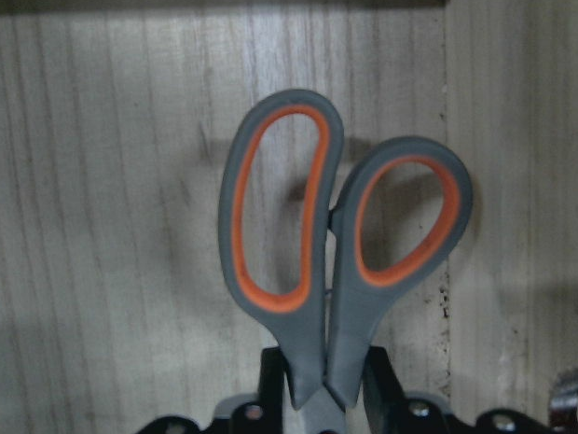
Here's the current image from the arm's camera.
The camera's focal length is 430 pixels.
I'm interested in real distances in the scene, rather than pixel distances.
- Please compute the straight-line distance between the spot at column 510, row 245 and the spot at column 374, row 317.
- 4.9 cm
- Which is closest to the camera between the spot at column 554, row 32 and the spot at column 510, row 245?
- the spot at column 554, row 32
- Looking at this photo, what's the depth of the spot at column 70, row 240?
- 16.3 cm
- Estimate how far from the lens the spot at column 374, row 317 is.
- 13.9 cm
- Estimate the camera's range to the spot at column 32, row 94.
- 15.5 cm
